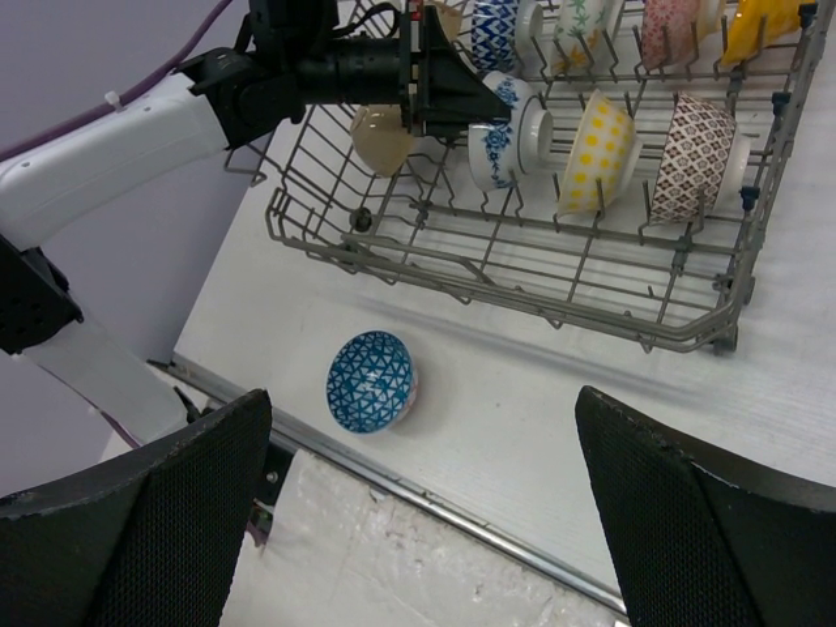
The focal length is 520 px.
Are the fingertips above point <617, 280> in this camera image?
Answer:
no
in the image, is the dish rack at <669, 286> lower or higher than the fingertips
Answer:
higher
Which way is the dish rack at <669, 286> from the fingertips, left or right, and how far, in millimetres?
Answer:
right: 218 millimetres
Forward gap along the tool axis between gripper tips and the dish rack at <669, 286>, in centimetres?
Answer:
24 centimetres
